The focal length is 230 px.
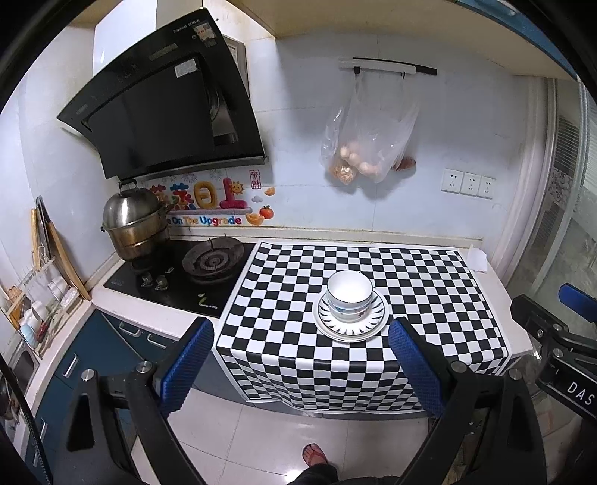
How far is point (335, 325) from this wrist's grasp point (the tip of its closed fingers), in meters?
0.45

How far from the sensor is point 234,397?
0.92 m

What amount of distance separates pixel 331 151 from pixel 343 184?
184mm

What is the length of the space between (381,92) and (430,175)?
0.34 meters

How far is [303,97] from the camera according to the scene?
62.7cm

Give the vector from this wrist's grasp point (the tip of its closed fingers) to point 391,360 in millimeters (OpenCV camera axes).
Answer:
(220, 222, 343)

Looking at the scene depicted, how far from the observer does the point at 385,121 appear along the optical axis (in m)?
0.57

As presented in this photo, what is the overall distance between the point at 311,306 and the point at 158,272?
2.057ft

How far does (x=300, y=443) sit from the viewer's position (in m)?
0.84

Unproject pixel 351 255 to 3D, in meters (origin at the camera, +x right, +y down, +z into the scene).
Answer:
(0.192, 0.010, 0.829)

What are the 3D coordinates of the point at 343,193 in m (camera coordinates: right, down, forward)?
(0.161, -0.221, 0.813)

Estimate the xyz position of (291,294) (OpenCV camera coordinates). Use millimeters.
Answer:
(-26, 125, 689)

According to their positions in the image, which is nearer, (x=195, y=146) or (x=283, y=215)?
(x=195, y=146)

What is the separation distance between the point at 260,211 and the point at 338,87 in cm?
57.0

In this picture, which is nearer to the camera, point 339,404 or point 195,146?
point 195,146

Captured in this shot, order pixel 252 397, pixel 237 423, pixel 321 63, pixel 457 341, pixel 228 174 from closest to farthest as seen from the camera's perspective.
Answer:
pixel 457 341, pixel 321 63, pixel 252 397, pixel 228 174, pixel 237 423

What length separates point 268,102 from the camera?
650 millimetres

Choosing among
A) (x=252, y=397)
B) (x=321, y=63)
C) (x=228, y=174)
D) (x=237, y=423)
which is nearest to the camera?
(x=321, y=63)

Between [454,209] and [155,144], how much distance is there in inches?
43.79

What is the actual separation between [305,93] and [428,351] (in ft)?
2.56

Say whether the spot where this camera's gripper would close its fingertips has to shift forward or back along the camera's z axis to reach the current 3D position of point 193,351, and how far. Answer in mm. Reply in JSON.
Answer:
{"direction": "back", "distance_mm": 40}

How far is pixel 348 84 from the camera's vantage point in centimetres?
57.3

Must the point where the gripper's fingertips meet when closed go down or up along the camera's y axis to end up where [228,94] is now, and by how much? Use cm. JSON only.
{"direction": "up", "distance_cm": 48.7}

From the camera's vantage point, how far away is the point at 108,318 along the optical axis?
68.7 centimetres

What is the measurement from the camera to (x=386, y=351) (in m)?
0.50

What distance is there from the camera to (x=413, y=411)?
0.61m

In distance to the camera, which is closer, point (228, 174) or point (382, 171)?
point (382, 171)
